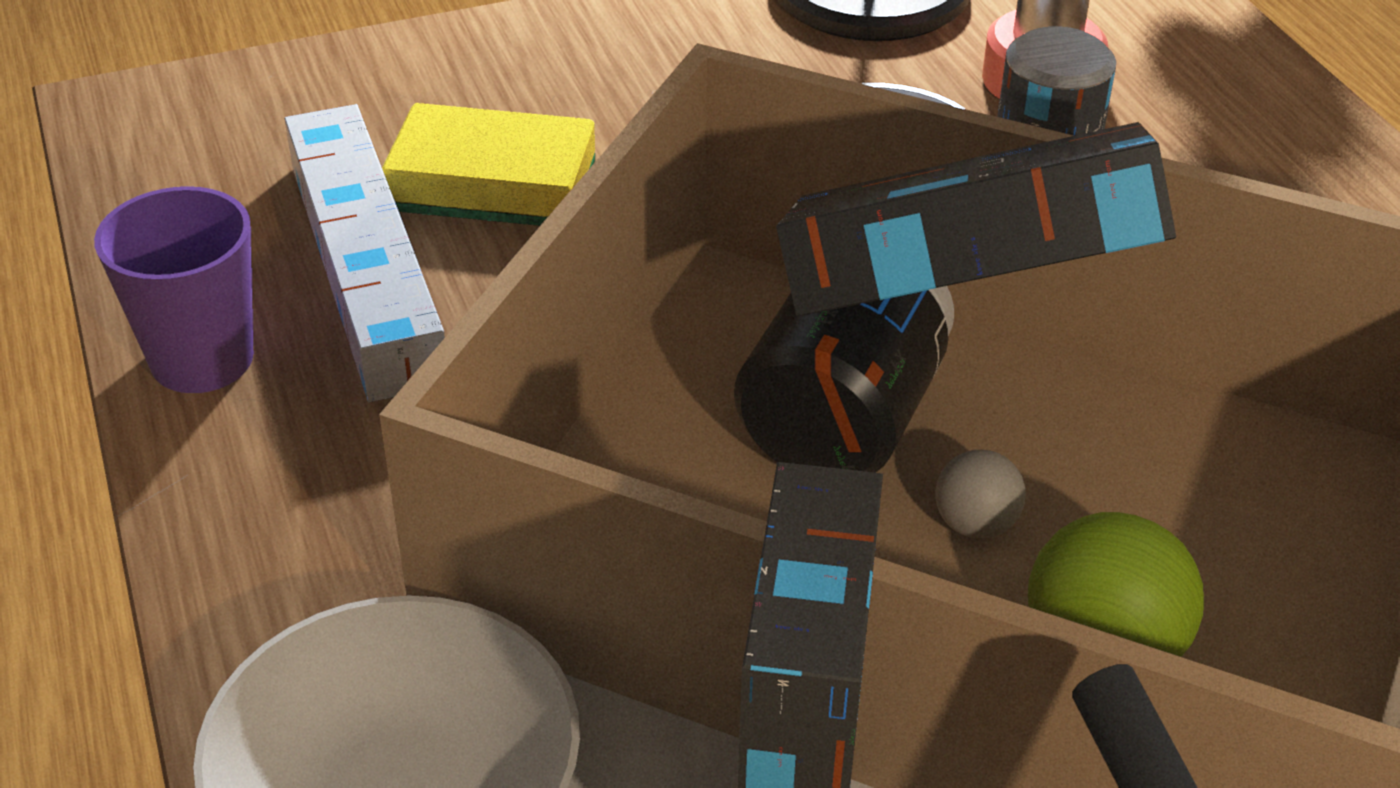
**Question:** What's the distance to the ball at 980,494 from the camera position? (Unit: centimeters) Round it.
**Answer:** 80

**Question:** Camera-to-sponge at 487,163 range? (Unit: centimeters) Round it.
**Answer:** 100

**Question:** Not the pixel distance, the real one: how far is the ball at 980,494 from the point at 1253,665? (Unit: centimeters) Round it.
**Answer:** 13

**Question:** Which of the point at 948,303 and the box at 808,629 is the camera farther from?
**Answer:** point at 948,303

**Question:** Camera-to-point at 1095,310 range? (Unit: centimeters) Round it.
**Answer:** 91

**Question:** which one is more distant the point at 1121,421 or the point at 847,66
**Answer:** point at 847,66

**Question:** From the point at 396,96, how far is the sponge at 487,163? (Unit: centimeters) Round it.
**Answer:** 13

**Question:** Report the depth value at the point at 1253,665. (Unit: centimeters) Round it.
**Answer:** 78

